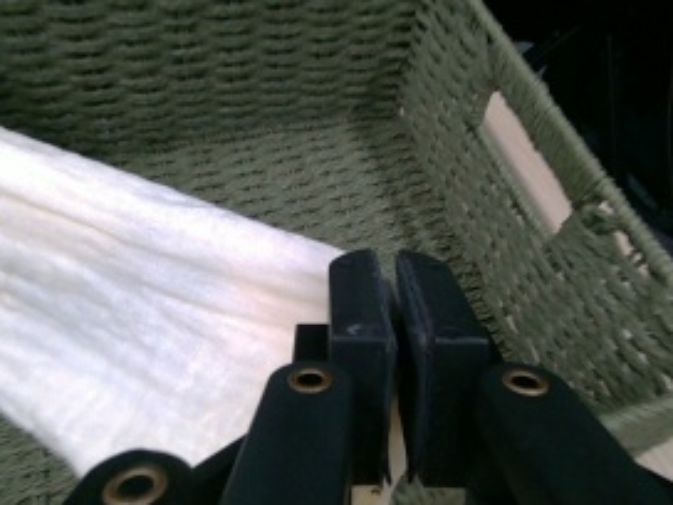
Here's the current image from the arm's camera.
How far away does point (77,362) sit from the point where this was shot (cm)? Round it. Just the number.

16

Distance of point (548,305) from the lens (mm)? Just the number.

257

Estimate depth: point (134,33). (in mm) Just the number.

281

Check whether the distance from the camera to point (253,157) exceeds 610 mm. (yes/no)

No.

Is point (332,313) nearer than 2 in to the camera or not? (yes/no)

No.

